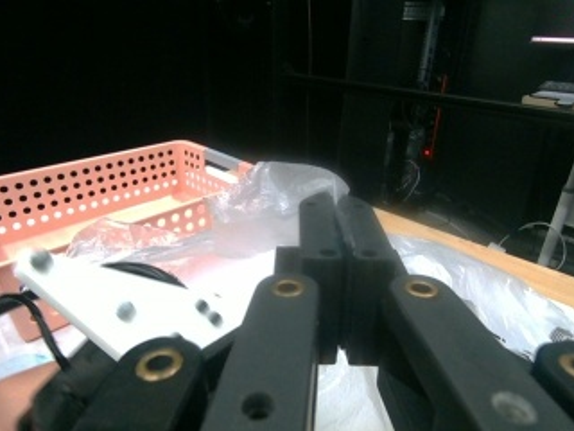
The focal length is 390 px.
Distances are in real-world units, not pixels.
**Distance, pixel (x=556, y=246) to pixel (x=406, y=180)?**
My estimate is 2.3 feet.

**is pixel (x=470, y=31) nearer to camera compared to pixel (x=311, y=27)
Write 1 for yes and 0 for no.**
0

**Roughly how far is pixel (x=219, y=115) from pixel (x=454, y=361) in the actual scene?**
Looks like 5.3 feet.

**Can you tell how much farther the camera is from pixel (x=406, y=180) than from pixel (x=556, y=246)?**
By about 1.6 feet.

